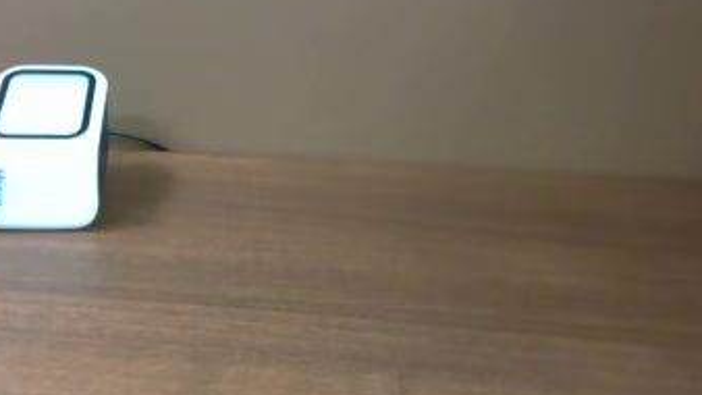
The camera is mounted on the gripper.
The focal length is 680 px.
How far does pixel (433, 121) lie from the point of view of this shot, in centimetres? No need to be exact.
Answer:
63 cm
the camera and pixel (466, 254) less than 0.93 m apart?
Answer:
Yes
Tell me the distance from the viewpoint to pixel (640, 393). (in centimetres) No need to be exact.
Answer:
39 cm
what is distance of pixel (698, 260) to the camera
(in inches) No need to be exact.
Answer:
21 in
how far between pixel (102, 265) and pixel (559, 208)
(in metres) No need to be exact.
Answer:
0.38 m
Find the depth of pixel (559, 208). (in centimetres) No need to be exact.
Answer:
59 cm
